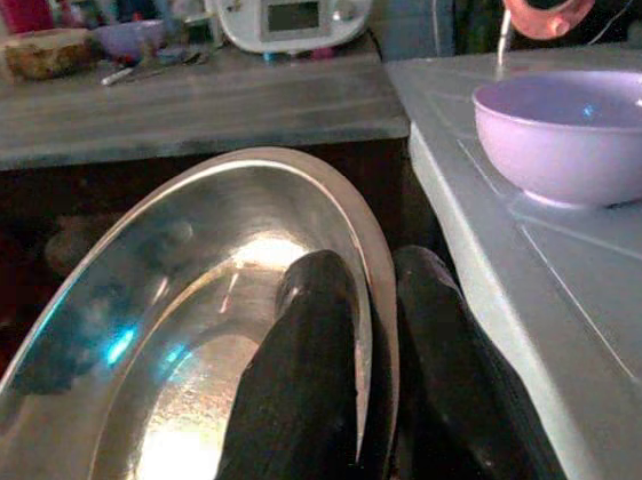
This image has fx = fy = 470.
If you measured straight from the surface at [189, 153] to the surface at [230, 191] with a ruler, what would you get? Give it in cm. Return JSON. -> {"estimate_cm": 36.2}
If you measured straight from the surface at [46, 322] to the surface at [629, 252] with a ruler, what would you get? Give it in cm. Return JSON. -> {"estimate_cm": 26.7}
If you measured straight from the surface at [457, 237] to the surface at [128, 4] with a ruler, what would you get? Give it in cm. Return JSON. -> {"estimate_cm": 98.9}
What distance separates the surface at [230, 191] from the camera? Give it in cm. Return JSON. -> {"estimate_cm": 15.4}
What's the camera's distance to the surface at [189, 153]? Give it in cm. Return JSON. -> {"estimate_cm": 49.1}
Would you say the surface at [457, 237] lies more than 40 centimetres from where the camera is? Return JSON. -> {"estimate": false}
